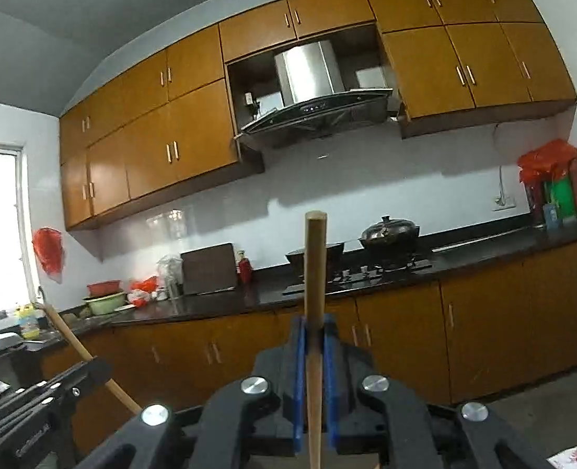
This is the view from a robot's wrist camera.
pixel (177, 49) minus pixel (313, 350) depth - 163 centimetres
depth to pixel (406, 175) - 178 centimetres
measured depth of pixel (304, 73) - 160 centimetres
